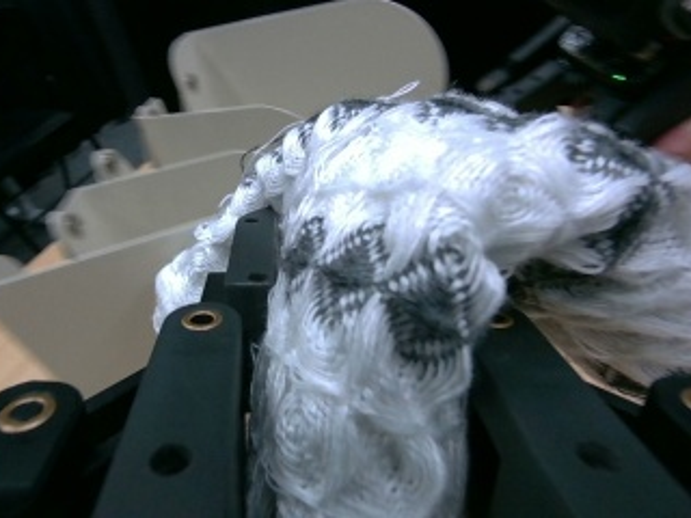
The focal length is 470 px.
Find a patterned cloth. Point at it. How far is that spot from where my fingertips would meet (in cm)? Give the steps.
Where the fingertips would meet: at (329, 286), depth ≈ 11.2 cm
Patterned cloth: at (461, 203), depth ≈ 6.5 cm
Ahead = object depth - fingertip depth = 6.5 - 11.2 = -4.7 cm
Right of the fingertips ≈ 1.4 cm
Down from the fingertips ≈ -1.4 cm
Distance = sqrt(ahead^2 + right^2 + down^2) = sqrt((-4.7)^2 + 1.4^2 + (-1.4)^2) = 5.1 cm
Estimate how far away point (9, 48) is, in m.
1.480
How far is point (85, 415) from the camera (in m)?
0.064
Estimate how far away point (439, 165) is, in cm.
6.8
